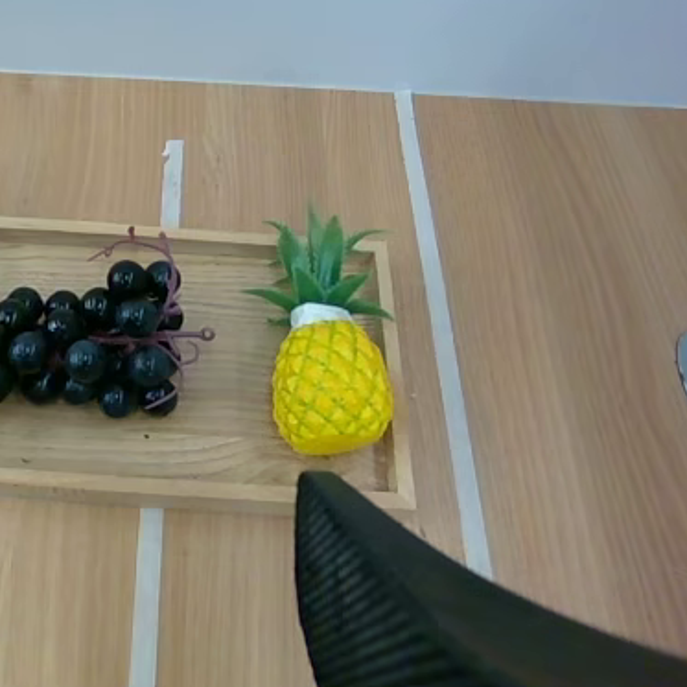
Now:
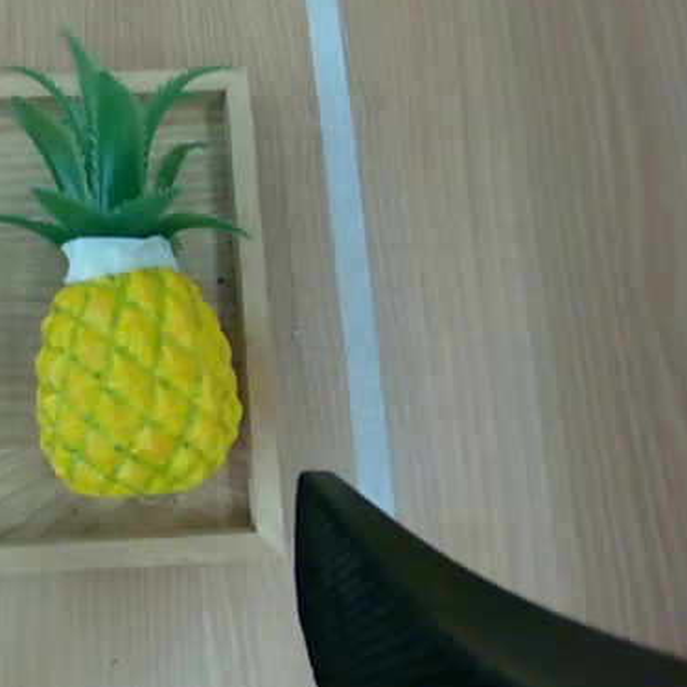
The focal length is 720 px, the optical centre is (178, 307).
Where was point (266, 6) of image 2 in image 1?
[390, 217]
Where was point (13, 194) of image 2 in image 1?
[246, 298]
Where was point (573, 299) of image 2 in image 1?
[589, 394]
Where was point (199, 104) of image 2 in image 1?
[356, 260]
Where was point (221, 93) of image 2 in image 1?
[371, 253]
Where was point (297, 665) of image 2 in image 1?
hidden
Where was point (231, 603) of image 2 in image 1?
hidden
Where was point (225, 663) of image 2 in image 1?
hidden
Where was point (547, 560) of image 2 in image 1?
[587, 555]
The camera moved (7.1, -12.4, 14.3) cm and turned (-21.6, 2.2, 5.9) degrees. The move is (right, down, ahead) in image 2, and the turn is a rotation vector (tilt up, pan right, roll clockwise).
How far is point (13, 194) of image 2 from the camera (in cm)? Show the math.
In image 1: (246, 298)
Lens distortion: small
Corrected for the turn = (246, 298) rotated by (21.6, -2.2, -5.9) degrees = (206, 6)
Shift in x = 206 − 13 = 193 px
Pixels from centre = 206 − 178 = 28 px
Depth = (focal length × move right − pixels from centre × move ahead) / shift = (720 × 7.1 − 28 × 14.3) / 193 = (5112 − 400.4) / 193 = 4711.6 / 193 = 24.4 cm
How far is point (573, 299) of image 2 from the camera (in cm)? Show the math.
In image 1: (589, 394)
Lens distortion: small
Corrected for the turn = (589, 394) rotated by (21.6, -2.2, -5.9) degrees = (560, 77)
Shift in y = 77 − 299 = -222 px
Pixels from centre = 77 − 307 = -230 px
Depth = (focal length × move down − pixels from centre × move ahead) / shift = (720 × (-12.4) − (-230) × 14.3) / (-222) = (-8928 − (-3289)) / (-222) = -5639 / (-222) = 25.4 cm
